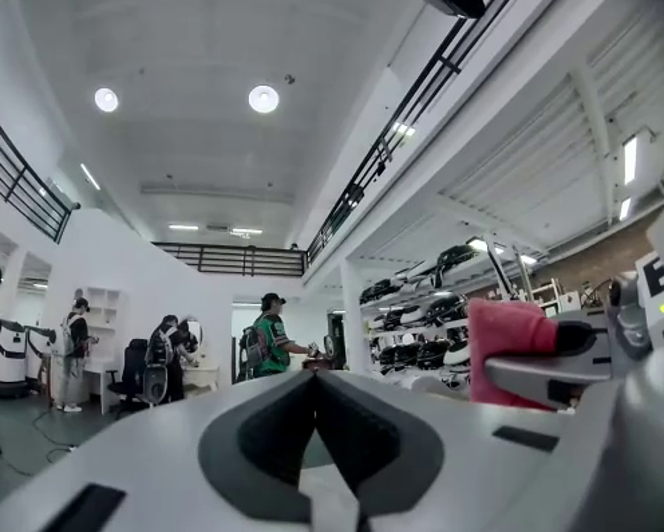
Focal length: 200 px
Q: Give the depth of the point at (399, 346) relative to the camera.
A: 97.2in, roughly.
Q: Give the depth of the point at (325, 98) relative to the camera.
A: 127.4in, roughly.
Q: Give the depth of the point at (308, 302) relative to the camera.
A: 226.4in, roughly.
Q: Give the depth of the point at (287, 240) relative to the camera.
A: 270.9in, roughly.
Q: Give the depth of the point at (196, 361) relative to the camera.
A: 99.8in, roughly.
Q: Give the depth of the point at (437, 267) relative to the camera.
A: 70.3in, roughly.
